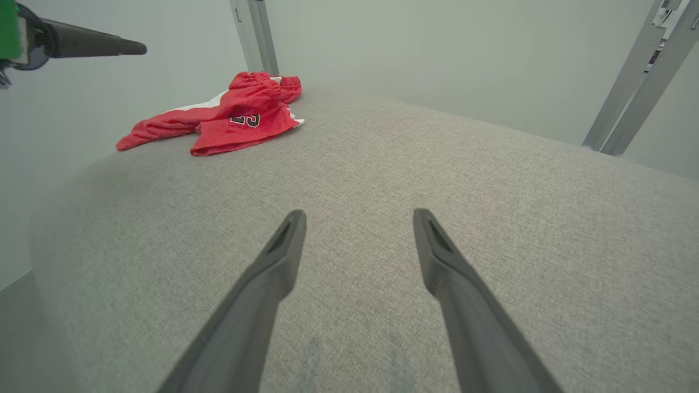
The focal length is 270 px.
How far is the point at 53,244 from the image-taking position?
26.9 centimetres

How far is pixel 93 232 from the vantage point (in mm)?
265

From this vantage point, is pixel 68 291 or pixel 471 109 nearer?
pixel 68 291

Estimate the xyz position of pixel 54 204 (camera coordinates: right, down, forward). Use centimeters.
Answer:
(-36.0, 1.1, 31.2)

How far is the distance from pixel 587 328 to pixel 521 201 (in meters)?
0.11

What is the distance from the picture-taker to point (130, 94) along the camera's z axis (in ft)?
2.11

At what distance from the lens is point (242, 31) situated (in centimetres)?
83.6

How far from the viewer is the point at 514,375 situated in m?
0.05

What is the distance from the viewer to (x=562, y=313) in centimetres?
16.2

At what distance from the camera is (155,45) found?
0.65 meters

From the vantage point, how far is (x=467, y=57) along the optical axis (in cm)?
59.9

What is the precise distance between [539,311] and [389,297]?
92mm

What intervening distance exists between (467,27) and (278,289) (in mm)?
682

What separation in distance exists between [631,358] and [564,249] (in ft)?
0.25

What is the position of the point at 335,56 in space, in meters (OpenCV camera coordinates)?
(-0.039, -0.423, 0.816)

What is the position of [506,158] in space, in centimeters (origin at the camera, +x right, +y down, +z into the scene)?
(17.2, -4.0, 29.0)

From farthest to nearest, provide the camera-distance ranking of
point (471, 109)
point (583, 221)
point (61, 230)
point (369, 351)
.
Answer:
point (471, 109) > point (61, 230) > point (583, 221) > point (369, 351)

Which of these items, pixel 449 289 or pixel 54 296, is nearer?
pixel 449 289

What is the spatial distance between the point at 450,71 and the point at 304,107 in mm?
406

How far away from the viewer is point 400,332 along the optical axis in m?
0.16

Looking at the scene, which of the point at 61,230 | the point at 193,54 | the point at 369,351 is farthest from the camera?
the point at 193,54

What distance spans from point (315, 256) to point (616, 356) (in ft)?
0.64
